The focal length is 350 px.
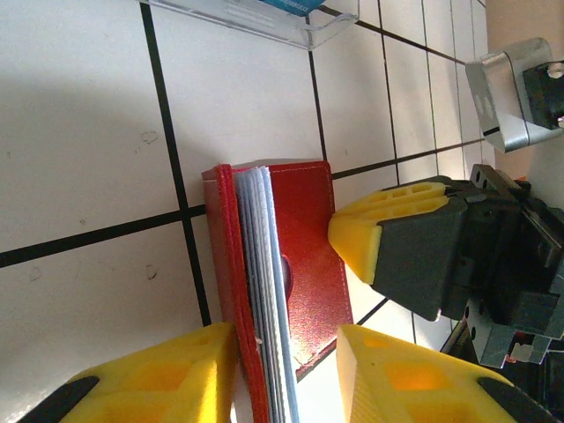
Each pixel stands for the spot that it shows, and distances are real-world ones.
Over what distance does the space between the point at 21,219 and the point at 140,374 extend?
6.0 cm

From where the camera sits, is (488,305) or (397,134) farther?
(397,134)

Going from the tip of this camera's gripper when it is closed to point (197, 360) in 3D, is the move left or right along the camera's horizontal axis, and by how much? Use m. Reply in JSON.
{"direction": "left", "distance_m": 0.018}

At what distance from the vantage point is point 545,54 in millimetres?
130

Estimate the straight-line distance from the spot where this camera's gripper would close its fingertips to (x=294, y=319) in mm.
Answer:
82

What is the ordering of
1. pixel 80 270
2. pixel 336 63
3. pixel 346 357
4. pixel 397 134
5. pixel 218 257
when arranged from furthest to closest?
pixel 397 134 > pixel 336 63 > pixel 218 257 > pixel 80 270 > pixel 346 357

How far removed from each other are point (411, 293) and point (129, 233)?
0.425 feet

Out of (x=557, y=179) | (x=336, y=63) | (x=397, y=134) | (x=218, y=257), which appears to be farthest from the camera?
(x=397, y=134)

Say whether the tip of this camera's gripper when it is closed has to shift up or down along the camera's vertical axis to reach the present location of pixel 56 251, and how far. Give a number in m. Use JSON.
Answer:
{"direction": "up", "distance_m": 0.023}

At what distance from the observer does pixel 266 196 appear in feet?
0.311

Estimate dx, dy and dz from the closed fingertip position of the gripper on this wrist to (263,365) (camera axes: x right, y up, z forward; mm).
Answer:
(-6, -8, 4)

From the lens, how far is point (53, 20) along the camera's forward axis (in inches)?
4.03

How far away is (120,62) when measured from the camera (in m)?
0.117

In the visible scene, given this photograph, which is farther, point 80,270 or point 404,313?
point 404,313

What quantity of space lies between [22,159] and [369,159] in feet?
0.667

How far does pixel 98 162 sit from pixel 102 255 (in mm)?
30

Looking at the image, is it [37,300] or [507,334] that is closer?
[37,300]

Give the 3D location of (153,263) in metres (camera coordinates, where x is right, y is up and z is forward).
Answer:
(-0.045, -0.018, 0.125)

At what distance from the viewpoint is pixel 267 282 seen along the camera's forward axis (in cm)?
9.5

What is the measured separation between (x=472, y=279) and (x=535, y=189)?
0.176 ft

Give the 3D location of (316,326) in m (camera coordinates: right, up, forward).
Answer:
(0.020, -0.061, 0.187)

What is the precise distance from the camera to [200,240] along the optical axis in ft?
0.458

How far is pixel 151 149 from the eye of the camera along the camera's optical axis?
0.410 ft

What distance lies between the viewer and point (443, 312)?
0.171m

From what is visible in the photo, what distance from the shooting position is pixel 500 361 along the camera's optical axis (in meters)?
0.149

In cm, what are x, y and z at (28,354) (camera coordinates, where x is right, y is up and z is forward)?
(-7.0, -4.0, 9.7)

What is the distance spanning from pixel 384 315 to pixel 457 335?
18.3 cm
